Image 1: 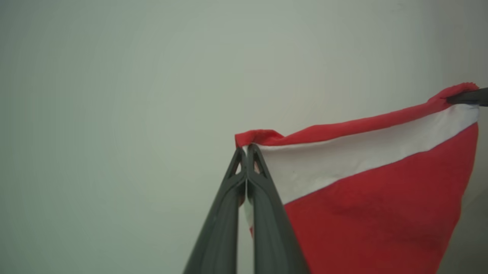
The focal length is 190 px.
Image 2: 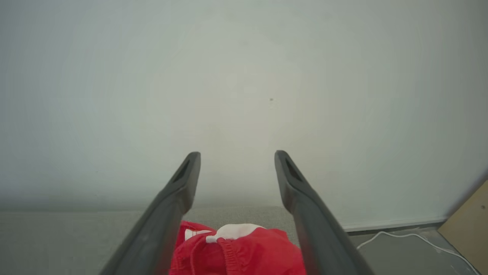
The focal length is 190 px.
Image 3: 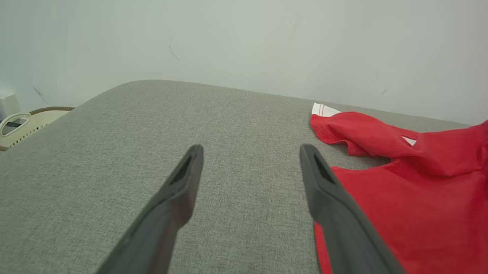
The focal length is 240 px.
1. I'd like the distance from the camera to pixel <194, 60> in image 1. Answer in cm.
about 42.3 centimetres
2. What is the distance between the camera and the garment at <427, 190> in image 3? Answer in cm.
about 23.9 centimetres
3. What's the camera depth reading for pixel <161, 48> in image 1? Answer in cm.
about 41.4 centimetres
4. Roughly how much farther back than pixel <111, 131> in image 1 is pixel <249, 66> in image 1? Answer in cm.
about 9.7 centimetres
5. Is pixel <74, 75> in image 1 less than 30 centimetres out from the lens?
no
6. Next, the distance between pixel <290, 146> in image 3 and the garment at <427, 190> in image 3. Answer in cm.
about 14.7 centimetres
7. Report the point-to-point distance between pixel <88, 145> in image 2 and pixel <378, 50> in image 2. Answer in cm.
about 66.1 centimetres
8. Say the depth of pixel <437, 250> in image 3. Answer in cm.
about 18.8 centimetres
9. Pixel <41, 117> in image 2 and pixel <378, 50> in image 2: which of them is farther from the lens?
pixel <378, 50> in image 2
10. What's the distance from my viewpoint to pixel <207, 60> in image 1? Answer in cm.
about 43.0 centimetres
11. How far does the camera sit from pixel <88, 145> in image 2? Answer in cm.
about 39.6 centimetres
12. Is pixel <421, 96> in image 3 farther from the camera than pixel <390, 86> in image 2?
yes
